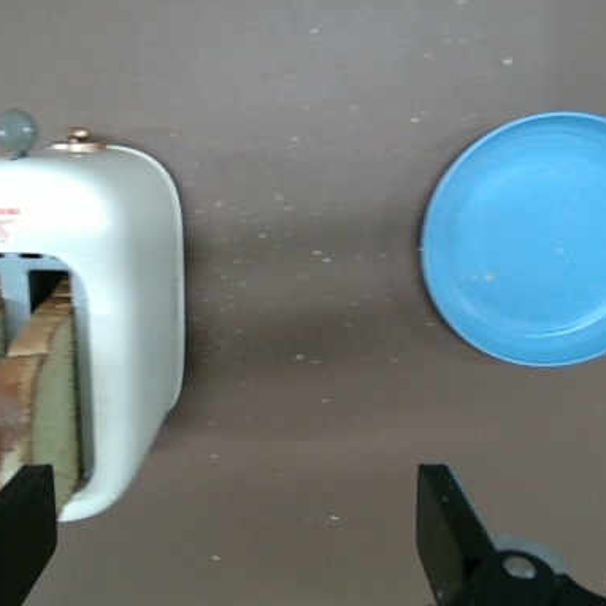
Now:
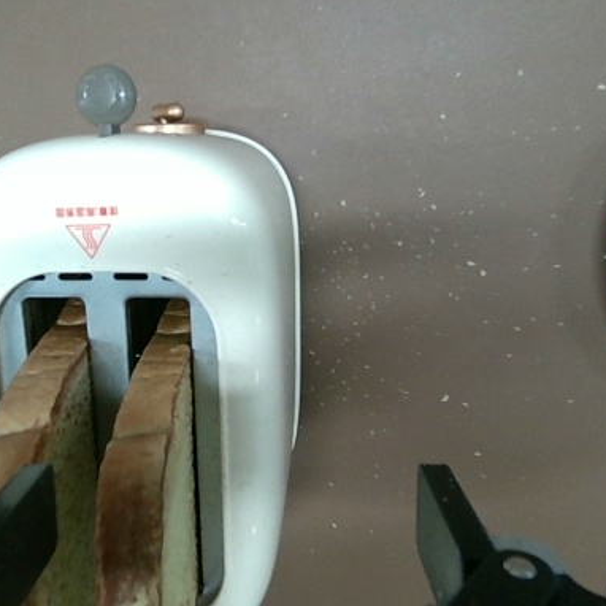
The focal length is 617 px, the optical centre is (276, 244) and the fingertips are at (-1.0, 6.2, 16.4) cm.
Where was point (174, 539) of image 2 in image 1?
[49, 426]
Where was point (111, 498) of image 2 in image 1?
[0, 389]
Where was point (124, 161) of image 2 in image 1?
[26, 178]
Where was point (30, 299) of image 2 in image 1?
out of view
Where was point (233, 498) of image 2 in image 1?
[101, 409]
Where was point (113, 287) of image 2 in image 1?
[19, 263]
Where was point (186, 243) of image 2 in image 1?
[66, 235]
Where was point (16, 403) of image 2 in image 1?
out of view
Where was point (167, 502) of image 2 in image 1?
[38, 396]
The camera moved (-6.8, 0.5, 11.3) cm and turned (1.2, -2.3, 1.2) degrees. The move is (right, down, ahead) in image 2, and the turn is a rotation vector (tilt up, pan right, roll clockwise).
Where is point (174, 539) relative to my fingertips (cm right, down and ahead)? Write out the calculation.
Match in image 1: (49, 426)
Lens distortion: small
Without the rotation = (49, 426) rotated by (-1.2, 2.3, -1.2) degrees = (79, 442)
Parallax in y = 442 − 539 = -97 px
Pixels from centre = 442 − 244 = 198 px
Depth = (focal length × move down − pixels from centre × move ahead) / parallax = (617 × 0.5 − 198 × 11.3) / (-97) = (308.5 − 2237.4) / (-97) = -1928.9 / (-97) = 19.9 cm
Right of the camera = (x − centre x) × depth / focal length = (174 − 276) × 19.9 / 617 = -3.3 cm
Down from the camera = (y − centre y) × depth / focal length = (539 − 244) × 19.9 / 617 = 9.5 cm
From the fingertips = (right, down, depth) − fingertips = (-3.3, 9.5, 19.9) − (-1.0, 6.2, 16.4) = (-2.3, 3.3, 3.5) cm
Between the fingers? no
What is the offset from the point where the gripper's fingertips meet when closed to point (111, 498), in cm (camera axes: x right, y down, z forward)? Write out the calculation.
Match in image 1: (0, 389)
Lens distortion: small
Without the rotation = (0, 389) rotated by (-1.2, 2.3, -1.2) degrees = (31, 406)
Parallax in y = 406 − 498 = -92 px
Pixels from centre = 406 − 244 = 162 px
Depth = (focal length × move down − pixels from centre × move ahead) / parallax = (617 × 0.5 − 162 × 11.3) / (-92) = (308.5 − 1830.6) / (-92) = -1522.1 / (-92) = 16.5 cm
Right of the camera = (x − centre x) × depth / focal length = (111 − 276) × 16.5 / 617 = -4.4 cm
Down from the camera = (y − centre y) × depth / focal length = (498 − 244) × 16.5 / 617 = 6.8 cm
From the fingertips = (right, down, depth) − fingertips = (-4.4, 6.8, 16.5) − (-1.0, 6.2, 16.4) = (-3.4, 0.6, 0.1) cm
Between the fingers? maybe
